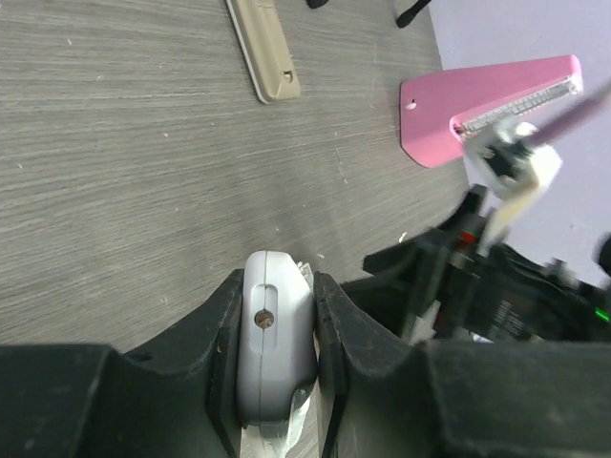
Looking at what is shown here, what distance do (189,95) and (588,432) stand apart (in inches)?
12.46

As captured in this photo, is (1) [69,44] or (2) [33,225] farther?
(1) [69,44]

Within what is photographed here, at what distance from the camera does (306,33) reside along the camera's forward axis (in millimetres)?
430

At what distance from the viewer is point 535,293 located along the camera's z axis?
0.24m

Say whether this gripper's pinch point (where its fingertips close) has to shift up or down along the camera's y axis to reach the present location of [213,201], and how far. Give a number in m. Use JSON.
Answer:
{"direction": "up", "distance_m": 0.039}

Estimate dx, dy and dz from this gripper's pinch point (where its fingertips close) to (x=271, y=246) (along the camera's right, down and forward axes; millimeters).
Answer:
(-19, -4, 199)

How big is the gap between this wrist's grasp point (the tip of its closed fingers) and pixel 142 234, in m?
0.15

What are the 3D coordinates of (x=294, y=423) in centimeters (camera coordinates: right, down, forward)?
(-0.3, 4.8, 10.1)

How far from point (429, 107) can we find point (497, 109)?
0.08 m

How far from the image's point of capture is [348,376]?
6.3 centimetres

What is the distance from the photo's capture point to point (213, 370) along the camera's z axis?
73 mm

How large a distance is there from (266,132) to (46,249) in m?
0.20

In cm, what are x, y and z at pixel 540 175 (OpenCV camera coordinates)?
(12.2, -2.8, 21.8)

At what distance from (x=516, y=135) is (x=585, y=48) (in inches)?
21.57

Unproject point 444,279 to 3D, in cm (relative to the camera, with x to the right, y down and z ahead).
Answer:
(8.2, 3.0, 24.9)

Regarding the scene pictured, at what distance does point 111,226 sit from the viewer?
247 mm

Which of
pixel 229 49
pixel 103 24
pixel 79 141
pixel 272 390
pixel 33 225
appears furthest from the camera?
pixel 229 49

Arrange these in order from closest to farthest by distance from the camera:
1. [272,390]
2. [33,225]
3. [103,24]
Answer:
[272,390] < [33,225] < [103,24]

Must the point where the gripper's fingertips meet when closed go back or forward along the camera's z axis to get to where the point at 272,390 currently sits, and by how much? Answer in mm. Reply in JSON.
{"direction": "back", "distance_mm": 52}

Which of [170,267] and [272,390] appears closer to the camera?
[272,390]

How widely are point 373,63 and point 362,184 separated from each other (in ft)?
0.58

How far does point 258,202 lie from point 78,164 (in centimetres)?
14.4

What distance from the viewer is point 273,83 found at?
0.35m

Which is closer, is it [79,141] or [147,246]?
[79,141]

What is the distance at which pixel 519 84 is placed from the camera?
19.05 inches

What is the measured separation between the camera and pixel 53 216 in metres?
0.22

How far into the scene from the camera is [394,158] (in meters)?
0.54
